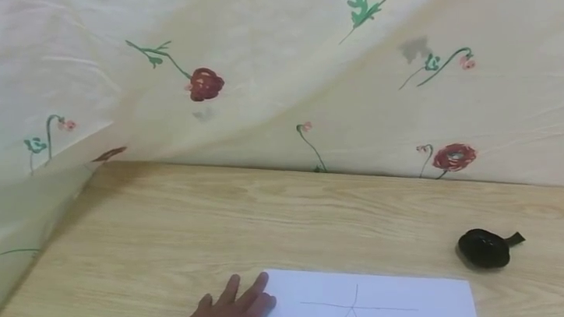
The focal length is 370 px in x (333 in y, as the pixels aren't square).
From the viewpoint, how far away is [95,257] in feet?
1.931

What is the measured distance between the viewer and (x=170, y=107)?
24.93 inches

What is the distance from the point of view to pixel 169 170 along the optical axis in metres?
0.738

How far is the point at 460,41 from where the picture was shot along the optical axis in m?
0.491

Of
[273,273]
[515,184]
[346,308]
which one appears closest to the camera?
[346,308]

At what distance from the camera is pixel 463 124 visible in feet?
1.893

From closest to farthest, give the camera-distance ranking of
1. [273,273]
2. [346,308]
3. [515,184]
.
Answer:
[346,308] → [273,273] → [515,184]

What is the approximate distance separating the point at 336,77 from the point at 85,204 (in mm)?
496

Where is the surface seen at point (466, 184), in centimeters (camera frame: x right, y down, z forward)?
(32.6, 5.0, 62.9)

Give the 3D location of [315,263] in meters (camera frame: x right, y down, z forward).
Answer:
(0.052, 0.177, 0.545)

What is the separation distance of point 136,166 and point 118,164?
3.7 cm

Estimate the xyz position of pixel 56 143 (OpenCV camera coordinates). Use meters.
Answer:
(-0.302, -0.020, 0.526)

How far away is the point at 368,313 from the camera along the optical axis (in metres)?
0.473

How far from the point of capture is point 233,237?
1.941ft

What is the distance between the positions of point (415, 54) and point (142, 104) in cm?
42.5

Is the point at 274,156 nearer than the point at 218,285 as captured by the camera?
No

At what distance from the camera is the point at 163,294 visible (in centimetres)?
53.0

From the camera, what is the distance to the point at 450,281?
49.5 centimetres

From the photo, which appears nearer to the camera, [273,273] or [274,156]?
[273,273]

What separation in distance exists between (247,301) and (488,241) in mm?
361

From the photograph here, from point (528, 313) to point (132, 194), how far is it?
2.165 feet

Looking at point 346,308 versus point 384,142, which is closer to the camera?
point 346,308

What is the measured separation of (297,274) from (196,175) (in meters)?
0.301
